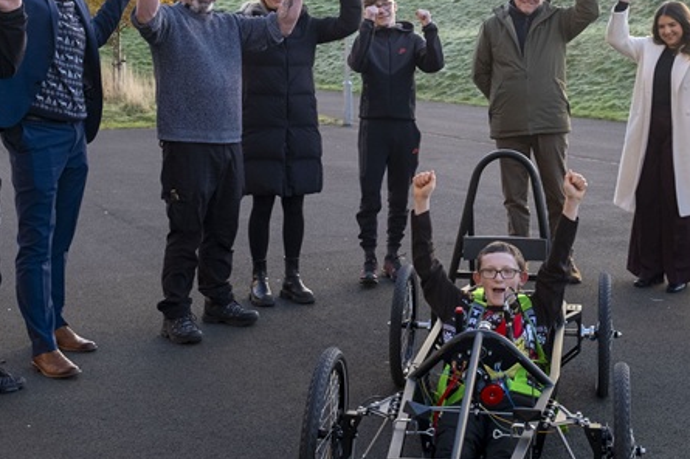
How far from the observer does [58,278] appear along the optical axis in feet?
20.9

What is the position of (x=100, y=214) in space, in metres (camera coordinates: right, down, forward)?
(-2.34, -0.15, 11.26)

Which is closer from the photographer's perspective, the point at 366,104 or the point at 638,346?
the point at 638,346

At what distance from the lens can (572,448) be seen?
493 cm

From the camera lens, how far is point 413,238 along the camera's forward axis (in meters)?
4.82

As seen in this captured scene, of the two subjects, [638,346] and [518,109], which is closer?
[638,346]

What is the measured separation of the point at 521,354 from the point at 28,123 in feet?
9.96

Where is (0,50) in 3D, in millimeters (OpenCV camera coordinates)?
(-1602, -844, 5480)

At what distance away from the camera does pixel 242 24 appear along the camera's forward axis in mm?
6934

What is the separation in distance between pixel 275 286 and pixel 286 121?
1.31m

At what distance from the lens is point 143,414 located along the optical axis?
5427 millimetres

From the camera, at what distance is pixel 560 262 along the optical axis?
4.81 metres

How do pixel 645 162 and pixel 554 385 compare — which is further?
pixel 645 162

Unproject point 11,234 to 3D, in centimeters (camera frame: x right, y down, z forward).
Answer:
(-282, 4, 1005)

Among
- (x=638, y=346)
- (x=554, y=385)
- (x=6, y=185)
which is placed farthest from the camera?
(x=6, y=185)

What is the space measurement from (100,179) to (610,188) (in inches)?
237

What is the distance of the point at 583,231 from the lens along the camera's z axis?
989cm

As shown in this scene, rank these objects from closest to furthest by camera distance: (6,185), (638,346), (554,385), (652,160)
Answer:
1. (554,385)
2. (638,346)
3. (652,160)
4. (6,185)

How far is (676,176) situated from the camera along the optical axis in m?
7.39

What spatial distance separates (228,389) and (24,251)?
4.19 feet

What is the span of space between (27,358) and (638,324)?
11.4 feet

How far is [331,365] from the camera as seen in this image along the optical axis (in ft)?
13.8

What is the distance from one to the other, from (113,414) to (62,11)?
2.05 m
